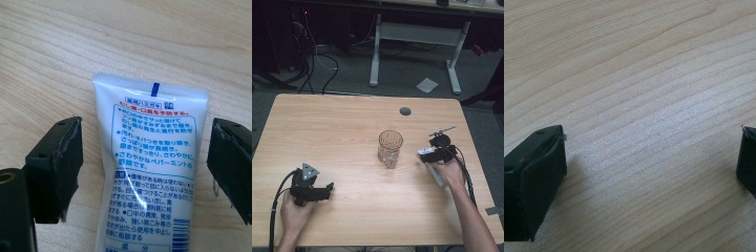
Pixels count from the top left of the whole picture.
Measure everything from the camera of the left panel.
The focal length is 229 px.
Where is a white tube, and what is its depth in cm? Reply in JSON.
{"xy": [147, 173], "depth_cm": 9.3}
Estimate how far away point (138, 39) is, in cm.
13.7
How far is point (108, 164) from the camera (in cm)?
10.2
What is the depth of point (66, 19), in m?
0.139
